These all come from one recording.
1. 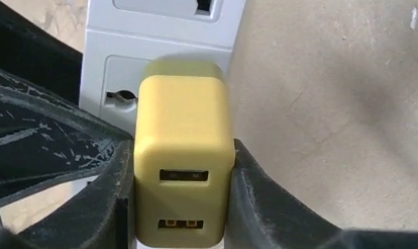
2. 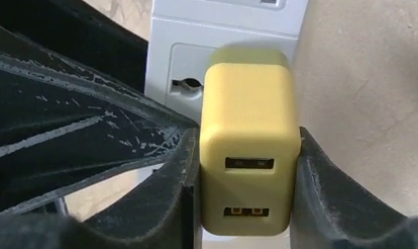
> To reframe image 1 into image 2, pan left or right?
left
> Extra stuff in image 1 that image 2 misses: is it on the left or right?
right
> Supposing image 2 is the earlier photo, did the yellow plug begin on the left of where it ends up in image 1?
no
